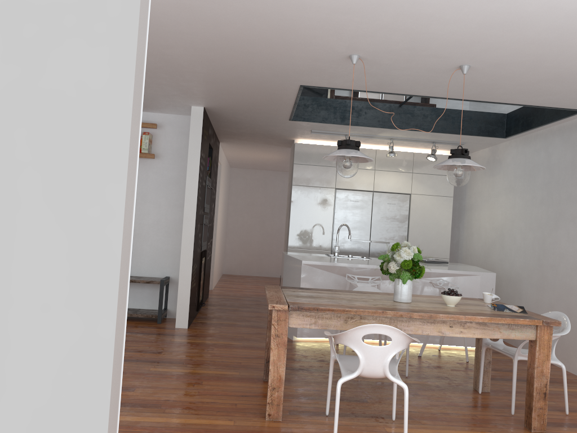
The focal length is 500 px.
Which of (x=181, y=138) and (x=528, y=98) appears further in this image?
(x=181, y=138)

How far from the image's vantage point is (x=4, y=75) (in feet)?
4.01

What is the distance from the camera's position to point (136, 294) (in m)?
6.12

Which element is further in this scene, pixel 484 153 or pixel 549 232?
pixel 484 153

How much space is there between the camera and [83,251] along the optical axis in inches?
48.4

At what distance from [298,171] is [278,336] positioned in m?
4.34

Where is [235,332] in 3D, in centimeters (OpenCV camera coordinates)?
(-59, 130, 559)

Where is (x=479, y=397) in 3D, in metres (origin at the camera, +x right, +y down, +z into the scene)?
(1.49, 1.41, 3.89)

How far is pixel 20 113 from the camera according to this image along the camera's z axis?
4.01 ft

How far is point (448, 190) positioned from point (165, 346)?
4.69m

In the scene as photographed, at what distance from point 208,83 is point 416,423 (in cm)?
335

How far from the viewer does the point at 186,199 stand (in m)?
5.64

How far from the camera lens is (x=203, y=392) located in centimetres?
356

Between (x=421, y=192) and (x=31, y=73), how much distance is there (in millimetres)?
6662

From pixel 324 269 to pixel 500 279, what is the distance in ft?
8.24

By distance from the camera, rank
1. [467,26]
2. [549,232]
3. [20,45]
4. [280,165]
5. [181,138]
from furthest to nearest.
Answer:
[280,165] → [181,138] → [549,232] → [467,26] → [20,45]

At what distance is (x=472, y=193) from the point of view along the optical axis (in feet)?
24.1

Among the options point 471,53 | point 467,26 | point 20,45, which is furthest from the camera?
point 471,53

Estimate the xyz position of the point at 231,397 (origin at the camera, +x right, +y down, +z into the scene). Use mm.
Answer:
(-402, 1269, 3512)

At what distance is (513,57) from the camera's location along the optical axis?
11.4 feet

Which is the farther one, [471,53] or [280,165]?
[280,165]

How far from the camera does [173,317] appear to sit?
6143 millimetres

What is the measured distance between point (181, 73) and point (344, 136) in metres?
3.00
